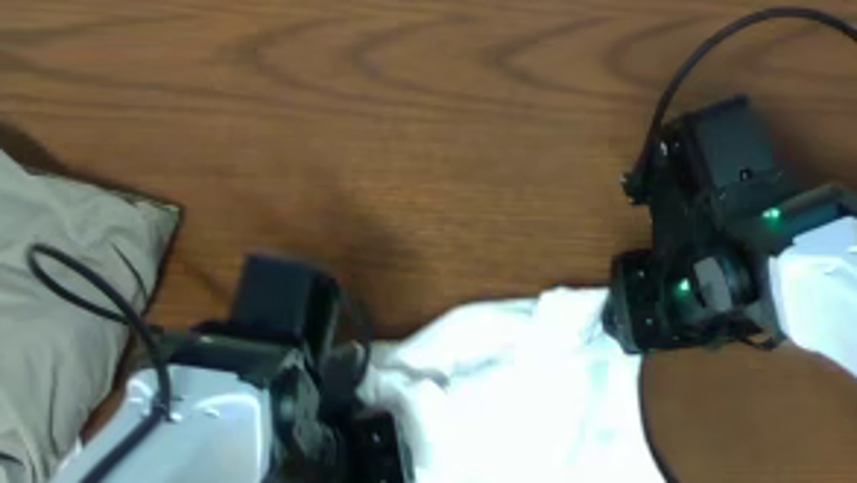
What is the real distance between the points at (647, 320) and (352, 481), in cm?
22.0
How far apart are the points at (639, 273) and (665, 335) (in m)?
0.044
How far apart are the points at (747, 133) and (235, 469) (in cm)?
35.1
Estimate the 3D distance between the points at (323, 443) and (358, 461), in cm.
4.4
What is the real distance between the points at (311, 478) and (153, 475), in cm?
22.1
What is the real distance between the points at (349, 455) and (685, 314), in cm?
23.2
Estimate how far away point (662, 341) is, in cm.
87.2
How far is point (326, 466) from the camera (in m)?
0.770
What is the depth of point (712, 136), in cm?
76.0
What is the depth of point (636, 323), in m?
0.866
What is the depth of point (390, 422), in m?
0.822
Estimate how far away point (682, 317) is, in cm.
85.9
